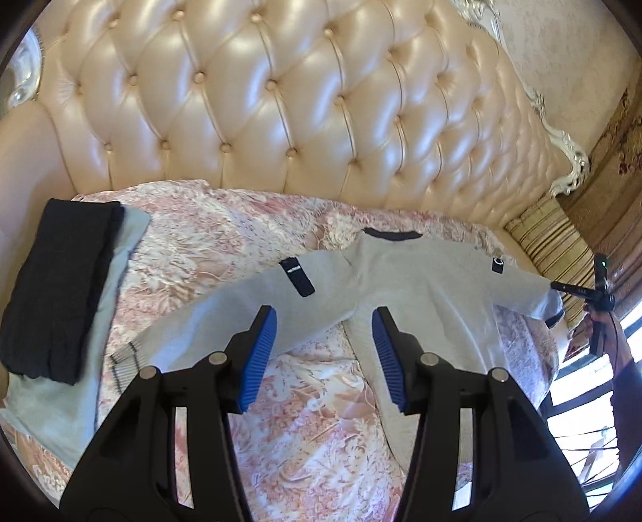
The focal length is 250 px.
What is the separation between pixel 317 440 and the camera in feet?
0.664

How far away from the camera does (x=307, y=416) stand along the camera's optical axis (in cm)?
21.6

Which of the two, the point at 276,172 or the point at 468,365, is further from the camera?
the point at 276,172

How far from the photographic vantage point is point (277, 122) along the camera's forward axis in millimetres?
421

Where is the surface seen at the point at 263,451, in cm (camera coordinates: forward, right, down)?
(17.7, -5.9, 19.1)

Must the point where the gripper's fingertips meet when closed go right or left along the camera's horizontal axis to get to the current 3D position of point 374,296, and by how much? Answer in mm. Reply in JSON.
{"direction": "right", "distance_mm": 80}

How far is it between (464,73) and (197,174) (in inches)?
25.94

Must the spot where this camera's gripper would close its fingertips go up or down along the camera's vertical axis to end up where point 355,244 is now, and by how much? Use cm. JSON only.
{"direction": "up", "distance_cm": 4.9}

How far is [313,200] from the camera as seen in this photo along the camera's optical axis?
1.732 feet

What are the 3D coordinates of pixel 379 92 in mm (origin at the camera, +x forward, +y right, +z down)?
(415, 111, -321)

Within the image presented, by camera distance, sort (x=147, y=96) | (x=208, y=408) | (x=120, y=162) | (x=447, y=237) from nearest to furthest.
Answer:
(x=208, y=408)
(x=147, y=96)
(x=120, y=162)
(x=447, y=237)

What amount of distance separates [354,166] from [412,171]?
163mm

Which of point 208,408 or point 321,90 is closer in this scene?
point 208,408

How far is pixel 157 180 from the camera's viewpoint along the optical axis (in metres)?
0.426

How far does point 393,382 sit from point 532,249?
3.547ft

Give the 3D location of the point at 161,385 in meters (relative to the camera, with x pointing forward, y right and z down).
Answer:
(0.062, -0.056, 0.046)

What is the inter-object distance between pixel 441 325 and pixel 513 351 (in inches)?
11.15

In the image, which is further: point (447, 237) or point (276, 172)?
point (447, 237)

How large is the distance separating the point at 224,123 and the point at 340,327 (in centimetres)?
40.8

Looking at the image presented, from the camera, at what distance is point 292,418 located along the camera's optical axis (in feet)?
0.690

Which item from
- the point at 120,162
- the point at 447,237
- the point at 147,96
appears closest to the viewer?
the point at 147,96

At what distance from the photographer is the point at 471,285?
17.97 inches

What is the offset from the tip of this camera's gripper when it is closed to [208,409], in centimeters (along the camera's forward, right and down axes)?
(-7.7, -3.2, 0.9)

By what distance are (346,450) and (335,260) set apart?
0.280 meters

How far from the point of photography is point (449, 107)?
46.2 centimetres

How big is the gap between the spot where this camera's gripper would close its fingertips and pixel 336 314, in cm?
20.5

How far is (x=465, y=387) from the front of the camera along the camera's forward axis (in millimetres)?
64
